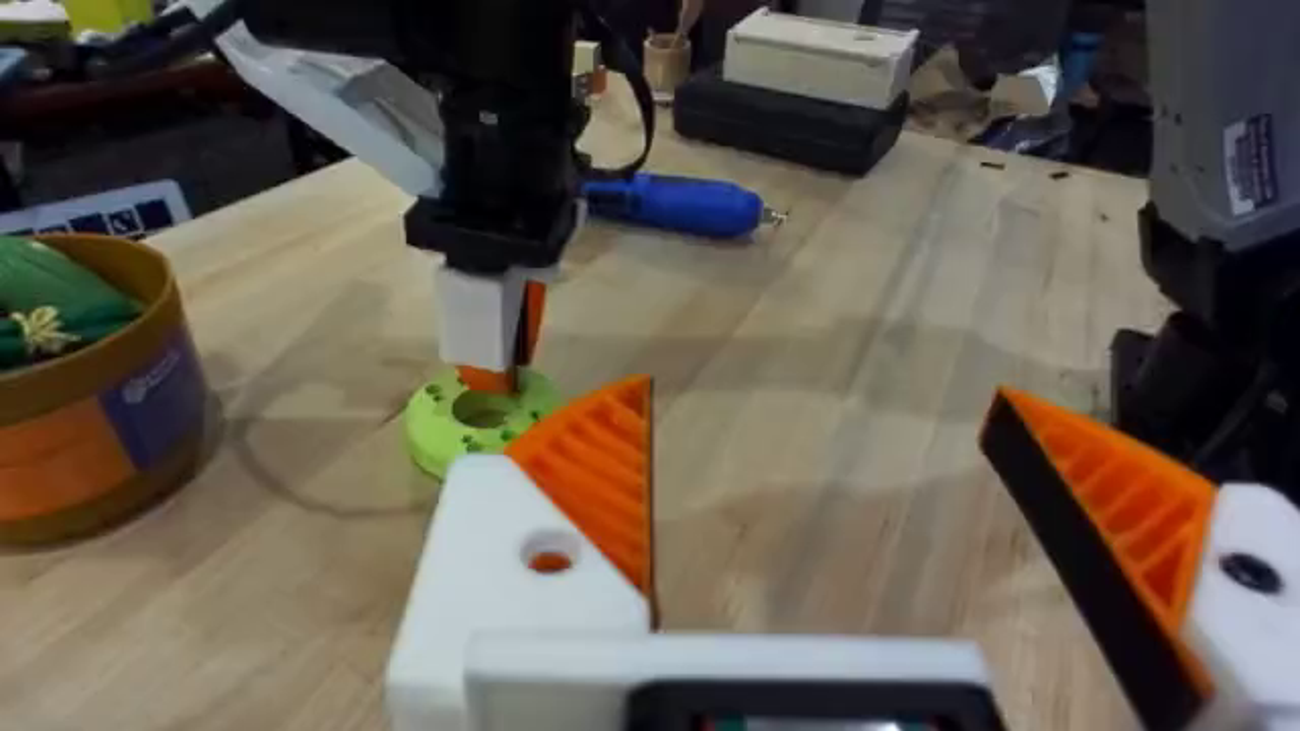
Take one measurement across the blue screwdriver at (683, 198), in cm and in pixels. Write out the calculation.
True size ≈ 4.4 cm
Opposite edges: (680, 229), (686, 177)
Size in pixels = sqrt((686 - 680)^2 + (229 - 177)^2) = 52 px
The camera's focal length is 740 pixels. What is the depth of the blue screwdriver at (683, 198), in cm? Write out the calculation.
Depth = focal length * true size / size in pixels = 740 * 4.4 / 52 = 62.6 cm
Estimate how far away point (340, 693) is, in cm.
29.5
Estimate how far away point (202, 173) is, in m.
2.827
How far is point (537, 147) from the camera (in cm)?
31.5
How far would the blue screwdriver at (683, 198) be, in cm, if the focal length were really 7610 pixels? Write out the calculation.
Depth = focal length * true size / size in pixels = 7610 * 4.4 / 52 = 643.9 cm
